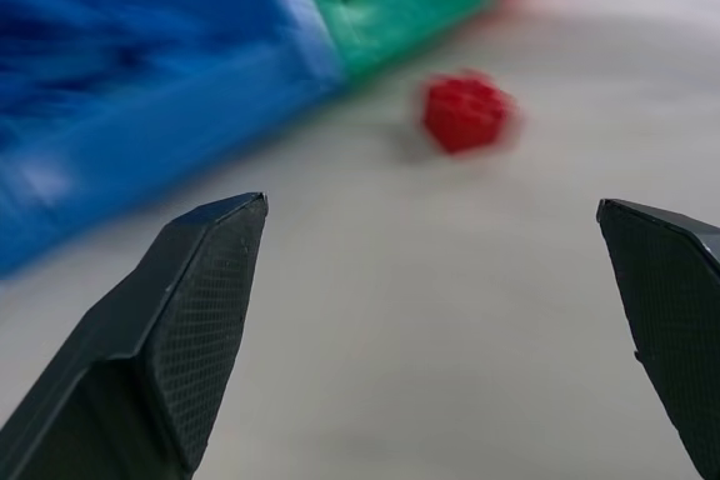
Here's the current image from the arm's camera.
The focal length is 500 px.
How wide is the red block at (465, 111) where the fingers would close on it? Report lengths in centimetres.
4.0 cm.
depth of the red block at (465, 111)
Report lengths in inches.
8.0 in.
